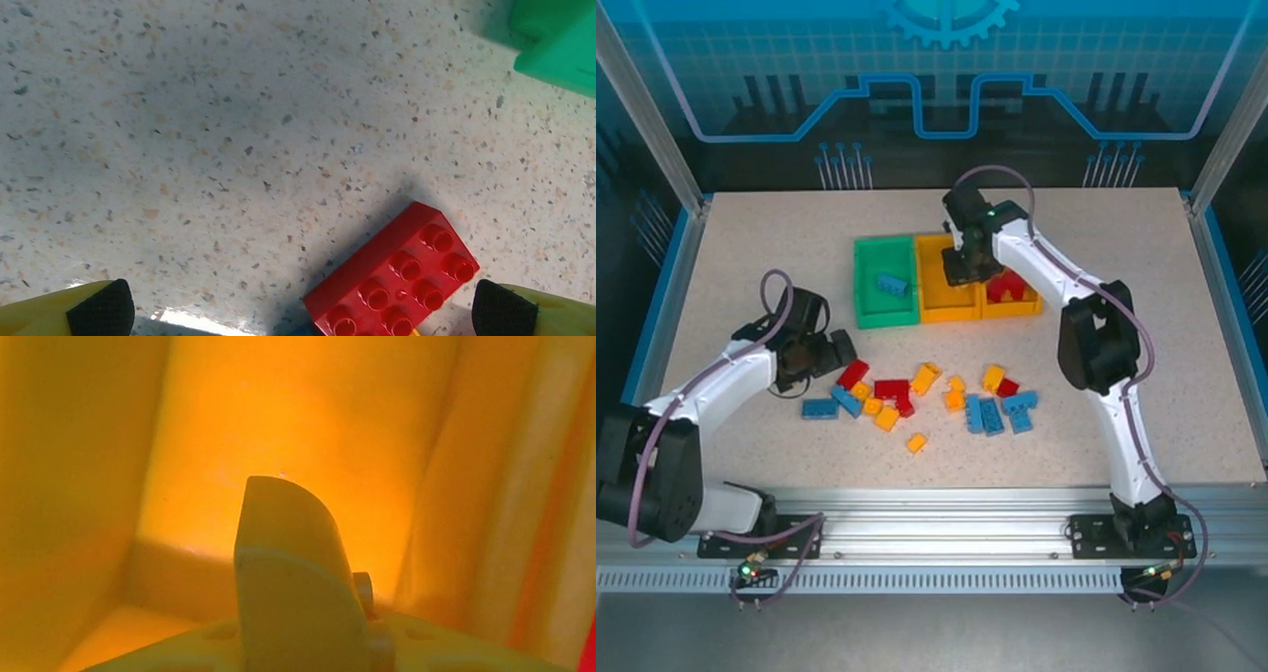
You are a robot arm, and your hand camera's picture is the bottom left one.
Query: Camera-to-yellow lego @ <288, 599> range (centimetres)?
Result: 6.7 cm.
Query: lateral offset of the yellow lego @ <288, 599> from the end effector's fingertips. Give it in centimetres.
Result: That's 0.5 cm left.
